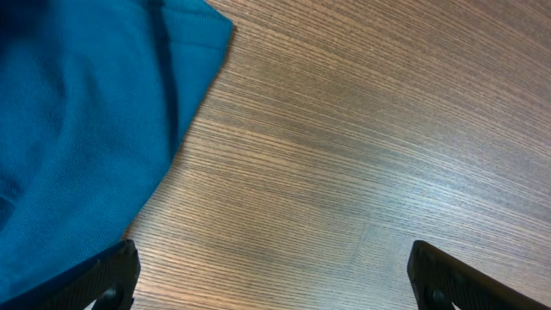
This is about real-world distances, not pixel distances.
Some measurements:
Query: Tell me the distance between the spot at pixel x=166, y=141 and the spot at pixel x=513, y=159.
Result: 0.292 metres
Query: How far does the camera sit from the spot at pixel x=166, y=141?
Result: 0.165 metres
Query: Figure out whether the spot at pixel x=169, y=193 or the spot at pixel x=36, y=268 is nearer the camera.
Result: the spot at pixel x=36, y=268
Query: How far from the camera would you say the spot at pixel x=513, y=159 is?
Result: 0.250 metres
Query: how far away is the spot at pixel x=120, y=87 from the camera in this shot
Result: 0.157 metres
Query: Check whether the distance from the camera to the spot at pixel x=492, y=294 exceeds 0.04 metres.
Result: yes
